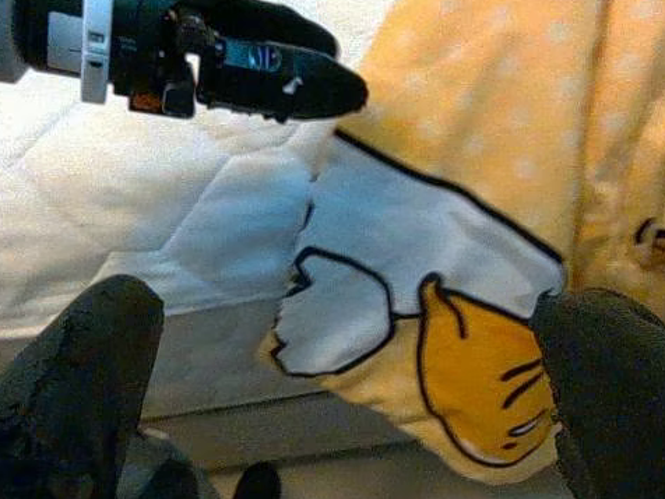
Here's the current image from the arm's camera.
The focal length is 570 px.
How far from the camera would you say point (126, 369) is? Reply in plain English.
Answer:
It's roughly 3.2 inches from the lens.
Point (49, 400) is how far from the camera? Reply in plain English.
Answer:
Maybe 2.5 inches.
Say whether point (180, 113) is located less than 4.5 inches from the camera that shot this. (Y/N)
Answer:
N.
Estimate the real-world distance between point (158, 489) and point (362, 99). Reply in plain English.
Answer:
Best guess: 14.7 inches.
Pick the nearer of point (246, 18) and point (105, 324). Reply in plain English.
Answer:
The closer one is point (105, 324).
Which is the more faraway one, point (158, 489) or point (362, 99)? Reply in plain English.
Answer:
Point (158, 489).
Point (180, 113) and point (246, 18): distance? Reply in plain English.
Answer:
Somewhere around 1.9 inches.
